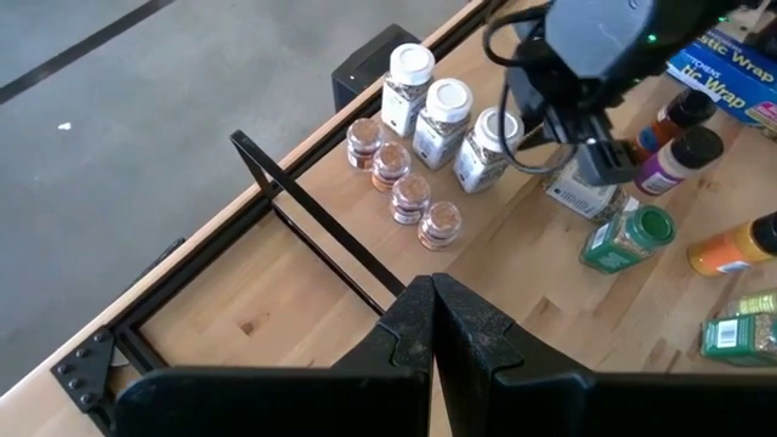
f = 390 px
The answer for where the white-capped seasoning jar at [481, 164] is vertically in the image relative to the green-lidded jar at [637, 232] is up.
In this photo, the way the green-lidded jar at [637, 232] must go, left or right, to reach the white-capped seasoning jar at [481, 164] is left.
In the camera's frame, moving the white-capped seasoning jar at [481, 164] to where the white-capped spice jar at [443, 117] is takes 39 mm left, 45 mm up and 9 mm back.
